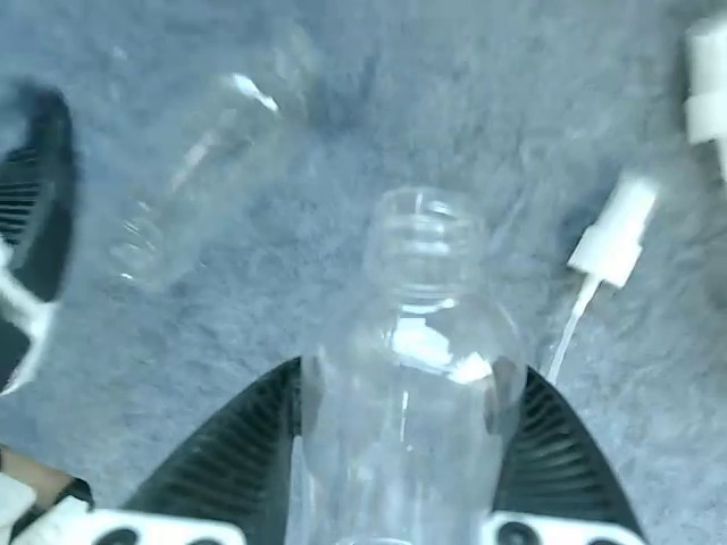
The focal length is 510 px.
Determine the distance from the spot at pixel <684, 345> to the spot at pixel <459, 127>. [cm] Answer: Looks like 13.4 centimetres.
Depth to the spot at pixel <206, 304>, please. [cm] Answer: Somewhere near 23.3 centimetres.
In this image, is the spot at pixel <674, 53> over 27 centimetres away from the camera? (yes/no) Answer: no
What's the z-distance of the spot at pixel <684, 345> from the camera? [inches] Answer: The depth is 8.7 inches.
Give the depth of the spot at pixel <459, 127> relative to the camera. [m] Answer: I'd say 0.212 metres.
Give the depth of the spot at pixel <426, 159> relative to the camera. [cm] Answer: About 21.5 centimetres from the camera.
